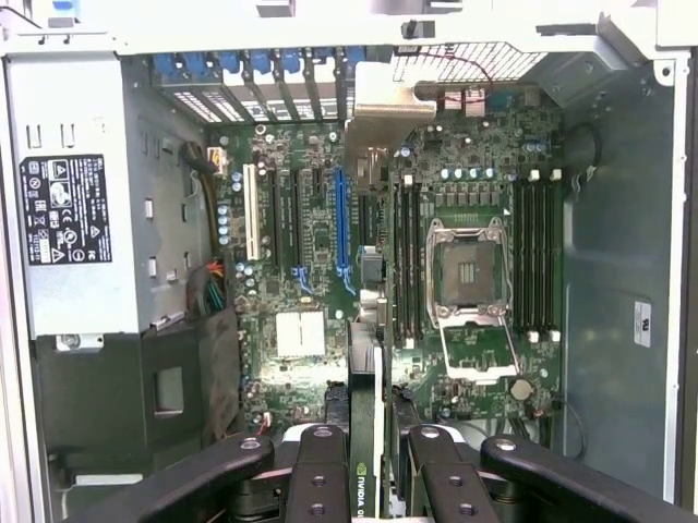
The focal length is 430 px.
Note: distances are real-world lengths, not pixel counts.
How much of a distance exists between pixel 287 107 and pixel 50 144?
0.170 meters

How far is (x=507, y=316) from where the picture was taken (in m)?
0.403

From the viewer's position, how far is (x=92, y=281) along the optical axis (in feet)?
0.843

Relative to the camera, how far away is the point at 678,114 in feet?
0.816

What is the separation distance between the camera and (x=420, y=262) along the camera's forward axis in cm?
40.1

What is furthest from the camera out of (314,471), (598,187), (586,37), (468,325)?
(468,325)

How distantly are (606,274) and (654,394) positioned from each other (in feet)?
0.324

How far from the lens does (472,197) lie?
39.4 cm

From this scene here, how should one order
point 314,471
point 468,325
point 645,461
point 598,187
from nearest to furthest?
point 314,471 < point 645,461 < point 598,187 < point 468,325

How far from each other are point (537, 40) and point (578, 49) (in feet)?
0.088

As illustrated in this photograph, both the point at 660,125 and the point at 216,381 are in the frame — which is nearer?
the point at 660,125

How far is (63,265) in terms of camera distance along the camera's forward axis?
0.256 m

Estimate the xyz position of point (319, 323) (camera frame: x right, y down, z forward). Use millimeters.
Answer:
(-27, 53, 401)

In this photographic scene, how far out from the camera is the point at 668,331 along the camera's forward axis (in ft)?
0.852

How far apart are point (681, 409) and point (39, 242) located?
40.3cm

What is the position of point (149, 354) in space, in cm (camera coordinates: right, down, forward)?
(-12.3, 5.5, 26.5)

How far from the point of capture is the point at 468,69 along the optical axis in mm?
324

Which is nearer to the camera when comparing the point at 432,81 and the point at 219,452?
the point at 219,452

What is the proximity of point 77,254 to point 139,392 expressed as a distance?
92 millimetres

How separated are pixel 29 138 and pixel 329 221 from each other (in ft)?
0.752

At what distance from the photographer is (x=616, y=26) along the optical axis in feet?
0.810

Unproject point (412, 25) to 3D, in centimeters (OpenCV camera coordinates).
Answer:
(3.7, -13.7, 24.3)

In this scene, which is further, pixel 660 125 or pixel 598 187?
pixel 598 187
